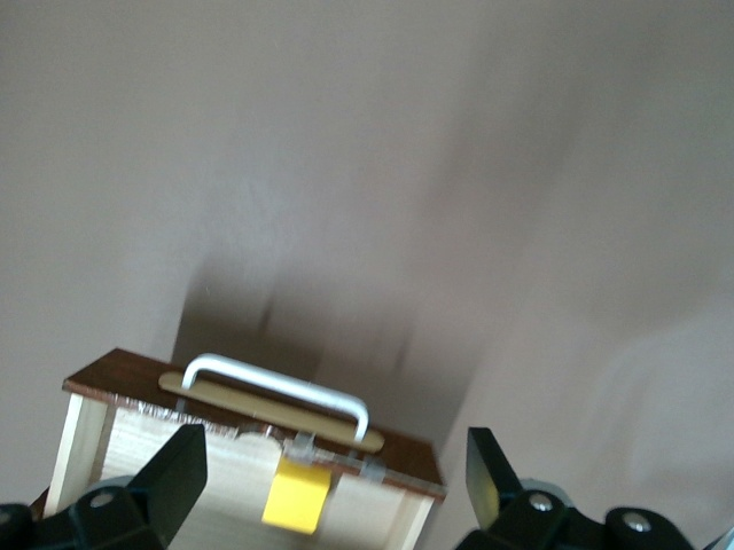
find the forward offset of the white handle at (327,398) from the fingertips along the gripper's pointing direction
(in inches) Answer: Along the gripper's pointing direction, the white handle at (327,398) lies ahead of the fingertips by 8.7 inches.
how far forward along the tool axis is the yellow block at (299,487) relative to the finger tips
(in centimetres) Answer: The approach-axis offset between the TCP and the yellow block at (299,487) is 21.5 centimetres.
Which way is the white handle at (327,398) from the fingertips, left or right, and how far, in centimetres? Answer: The lateral move that lines the hand up with the white handle at (327,398) is 2.5 centimetres left.
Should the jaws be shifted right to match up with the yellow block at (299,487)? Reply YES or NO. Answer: NO.
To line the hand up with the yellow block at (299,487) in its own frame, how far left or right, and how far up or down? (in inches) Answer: In the gripper's frame, pointing the fingers straight at the yellow block at (299,487) calls for a shift of 2.0 inches left and 6.1 inches down.
